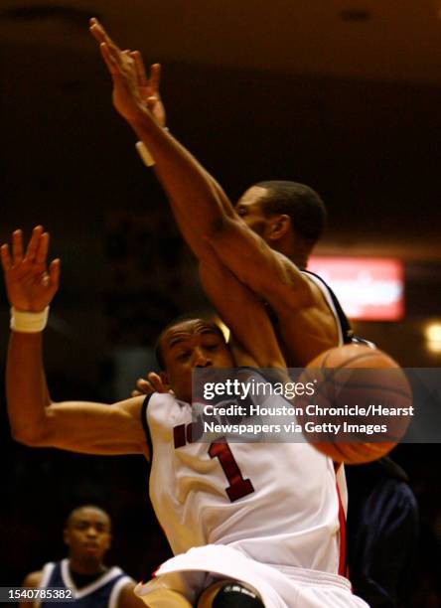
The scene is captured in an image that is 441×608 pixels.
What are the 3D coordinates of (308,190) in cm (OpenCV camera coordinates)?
(27, -35, 725)

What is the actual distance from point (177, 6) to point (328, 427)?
7251mm

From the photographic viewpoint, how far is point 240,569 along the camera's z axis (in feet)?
18.3

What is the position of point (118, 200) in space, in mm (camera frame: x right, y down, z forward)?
(-743, -757, 17266)

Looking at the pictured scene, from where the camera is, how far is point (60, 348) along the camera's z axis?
792 inches

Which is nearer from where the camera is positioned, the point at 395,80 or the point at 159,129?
the point at 159,129

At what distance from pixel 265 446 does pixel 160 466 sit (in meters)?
0.34

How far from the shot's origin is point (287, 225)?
23.0 feet

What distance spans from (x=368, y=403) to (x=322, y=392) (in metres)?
0.12

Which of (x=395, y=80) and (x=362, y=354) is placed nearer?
(x=362, y=354)

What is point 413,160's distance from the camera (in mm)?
16141

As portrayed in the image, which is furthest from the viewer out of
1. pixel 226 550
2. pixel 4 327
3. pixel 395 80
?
pixel 4 327

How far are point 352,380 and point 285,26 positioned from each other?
296 inches

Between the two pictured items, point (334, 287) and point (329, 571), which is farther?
point (334, 287)

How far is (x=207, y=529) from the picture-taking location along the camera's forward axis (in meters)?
6.07

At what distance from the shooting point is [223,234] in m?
6.21

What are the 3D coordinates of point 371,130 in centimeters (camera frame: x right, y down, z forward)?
(101, -116, 1585)

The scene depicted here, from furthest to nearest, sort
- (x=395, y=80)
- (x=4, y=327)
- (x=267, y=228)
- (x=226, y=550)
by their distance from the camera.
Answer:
(x=4, y=327) → (x=395, y=80) → (x=267, y=228) → (x=226, y=550)

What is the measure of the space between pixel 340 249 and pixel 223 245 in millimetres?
12171

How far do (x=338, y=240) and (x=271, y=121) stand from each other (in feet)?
8.52

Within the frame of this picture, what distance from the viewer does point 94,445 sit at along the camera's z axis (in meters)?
6.70

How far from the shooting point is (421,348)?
55.8ft

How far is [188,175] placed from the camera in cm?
606
